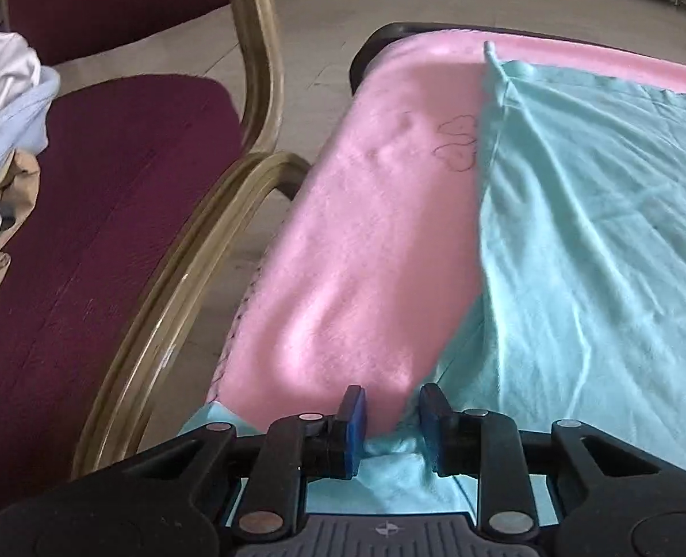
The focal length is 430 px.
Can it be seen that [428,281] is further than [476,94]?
No

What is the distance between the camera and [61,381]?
0.159m

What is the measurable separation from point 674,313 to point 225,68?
1.442 meters

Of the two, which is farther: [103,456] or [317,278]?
[317,278]

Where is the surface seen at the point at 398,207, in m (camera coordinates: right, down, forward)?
(0.030, -0.038, 0.228)

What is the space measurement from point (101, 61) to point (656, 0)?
286.7cm

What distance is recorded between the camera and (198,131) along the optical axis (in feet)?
0.800

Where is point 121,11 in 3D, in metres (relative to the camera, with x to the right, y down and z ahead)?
(-0.204, -0.236, 0.286)

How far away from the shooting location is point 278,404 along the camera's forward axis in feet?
0.576

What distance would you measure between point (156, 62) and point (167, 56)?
5.7 cm

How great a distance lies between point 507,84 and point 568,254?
141 mm

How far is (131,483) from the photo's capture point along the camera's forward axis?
0.067 m

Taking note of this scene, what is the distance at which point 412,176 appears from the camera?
9.48 inches

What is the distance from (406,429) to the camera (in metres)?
0.150

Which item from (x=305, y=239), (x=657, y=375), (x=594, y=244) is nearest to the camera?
(x=657, y=375)

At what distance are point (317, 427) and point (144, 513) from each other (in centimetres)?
5.2

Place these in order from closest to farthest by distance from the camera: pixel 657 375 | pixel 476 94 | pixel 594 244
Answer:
pixel 657 375
pixel 594 244
pixel 476 94

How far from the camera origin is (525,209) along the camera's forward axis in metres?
0.197

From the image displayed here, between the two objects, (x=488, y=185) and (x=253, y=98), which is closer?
(x=488, y=185)

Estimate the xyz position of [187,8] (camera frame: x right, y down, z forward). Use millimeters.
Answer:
(-129, -214, 274)

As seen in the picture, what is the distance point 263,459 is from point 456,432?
0.160 feet

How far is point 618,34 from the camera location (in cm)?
110.1

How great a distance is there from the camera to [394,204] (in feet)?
0.754
